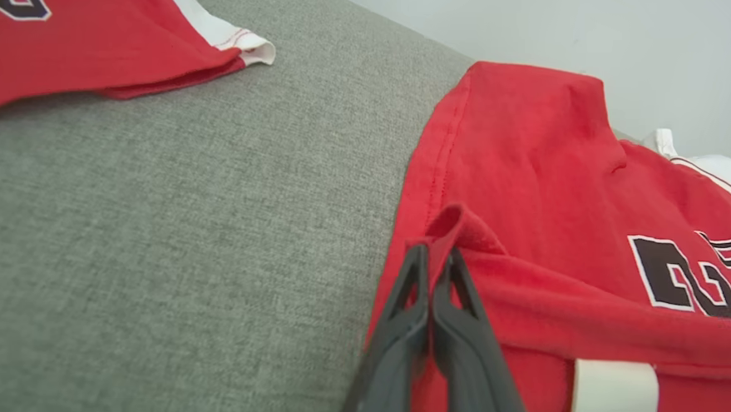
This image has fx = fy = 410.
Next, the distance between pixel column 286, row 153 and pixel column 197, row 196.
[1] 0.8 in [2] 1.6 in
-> [2] 1.6 in
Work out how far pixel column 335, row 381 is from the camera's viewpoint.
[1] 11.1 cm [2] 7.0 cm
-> [1] 11.1 cm
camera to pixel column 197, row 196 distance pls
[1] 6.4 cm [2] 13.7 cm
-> [2] 13.7 cm
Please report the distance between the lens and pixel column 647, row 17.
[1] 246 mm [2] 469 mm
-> [2] 469 mm
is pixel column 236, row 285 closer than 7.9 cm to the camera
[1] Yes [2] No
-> [2] No
